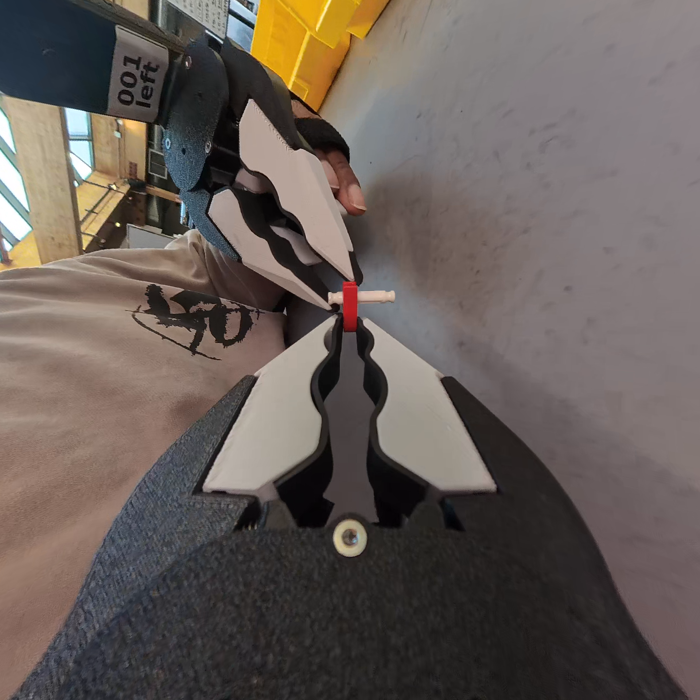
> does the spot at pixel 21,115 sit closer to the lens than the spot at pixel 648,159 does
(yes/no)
no
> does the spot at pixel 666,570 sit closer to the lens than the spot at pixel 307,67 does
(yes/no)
yes
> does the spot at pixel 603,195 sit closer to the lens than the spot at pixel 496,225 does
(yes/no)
yes
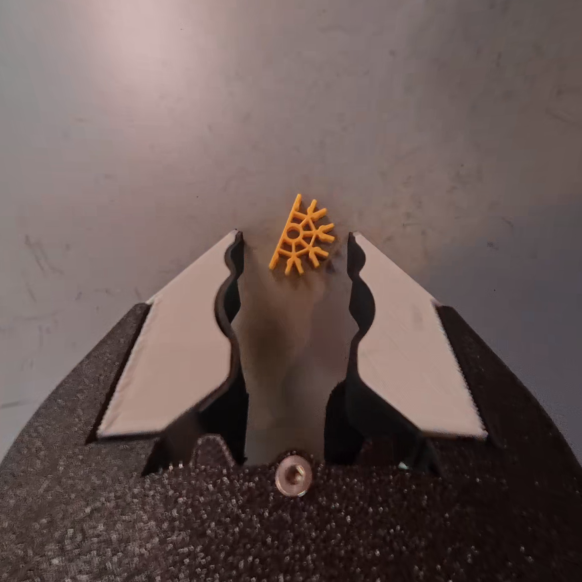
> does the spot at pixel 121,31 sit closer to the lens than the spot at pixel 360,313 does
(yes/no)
no
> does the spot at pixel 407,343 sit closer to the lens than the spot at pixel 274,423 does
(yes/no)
yes
